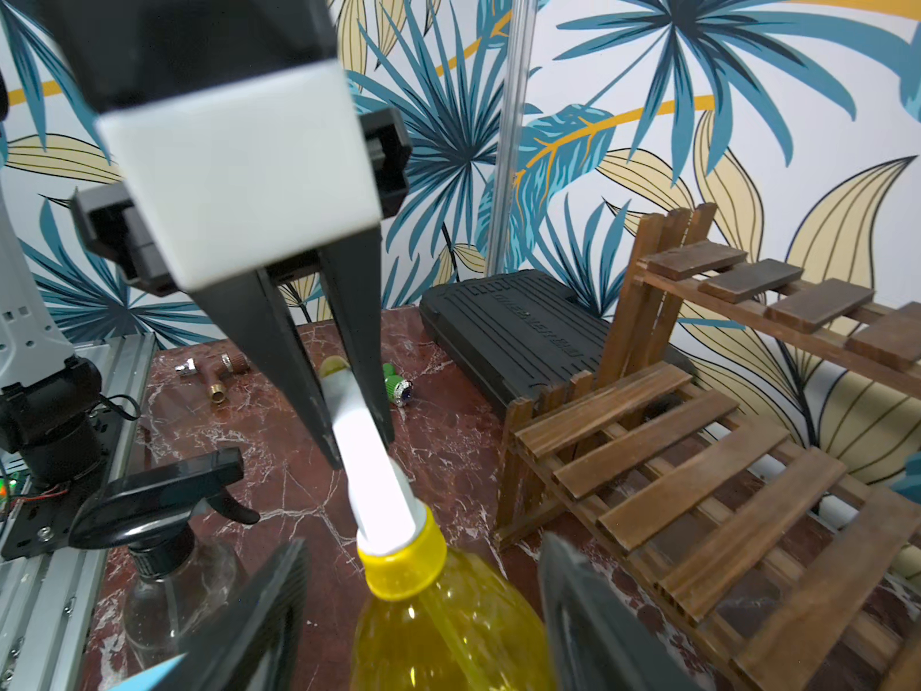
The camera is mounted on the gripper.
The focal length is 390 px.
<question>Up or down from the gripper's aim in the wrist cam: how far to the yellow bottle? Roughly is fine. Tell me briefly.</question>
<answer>Estimate: 6 cm down.</answer>
